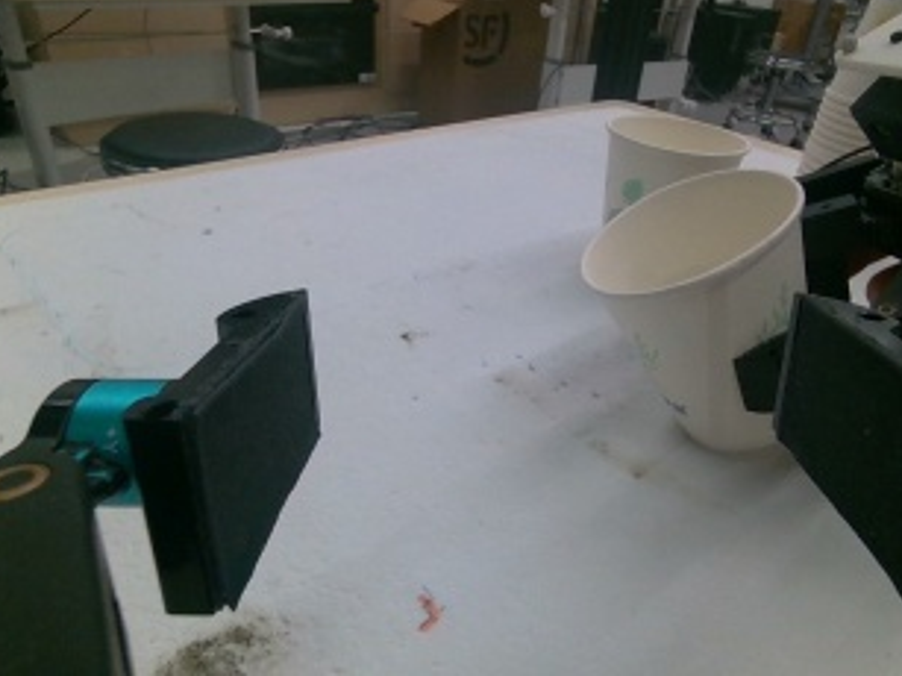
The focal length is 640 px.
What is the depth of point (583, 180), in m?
0.498
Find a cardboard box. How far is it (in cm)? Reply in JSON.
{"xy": [480, 22], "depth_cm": 250.4}
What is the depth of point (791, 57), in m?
3.317
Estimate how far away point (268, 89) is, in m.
2.554
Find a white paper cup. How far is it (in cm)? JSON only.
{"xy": [686, 230], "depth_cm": 25.5}
